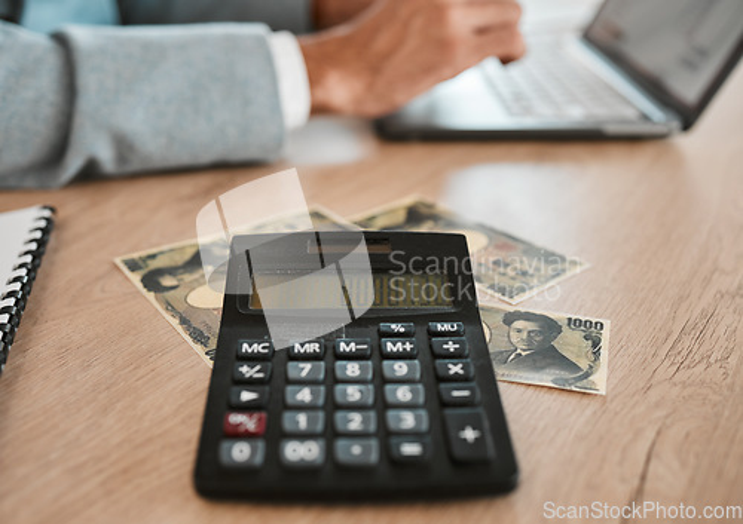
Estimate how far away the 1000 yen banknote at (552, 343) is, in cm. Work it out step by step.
Opposite edges: (487, 341), (608, 357)
Physical size ≈ 6.9 cm
Apparent size = sqrt((608 - 487)^2 + (357 - 341)^2) = 122 px
Focal length ≈ 630 px
Depth = focal length * physical size / apparent size = 630 * 6.9 / 122 = 35.6 cm
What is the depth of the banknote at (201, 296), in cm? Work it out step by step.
Opposite edges: (192, 347), (335, 215)
Physical size ≈ 12.7 cm
Apparent size = sqrt((335 - 192)^2 + (347 - 215)^2) = 195 px
Depth = focal length * physical size / apparent size = 630 * 12.7 / 195 = 41.0 cm
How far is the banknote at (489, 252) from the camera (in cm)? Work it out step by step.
Opposite edges: (351, 221), (585, 265)
Physical size ≈ 17.1 cm
Apparent size = sqrt((585 - 351)^2 + (265 - 221)^2) = 238 px
Depth = focal length * physical size / apparent size = 630 * 17.1 / 238 = 45.3 cm
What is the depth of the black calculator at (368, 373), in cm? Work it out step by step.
Opposite edges: (194, 469), (518, 469)
Physical size ≈ 15.6 cm
Apparent size = 518 - 194 = 324 px
Depth = focal length * physical size / apparent size = 630 * 15.6 / 324 = 30.3 cm
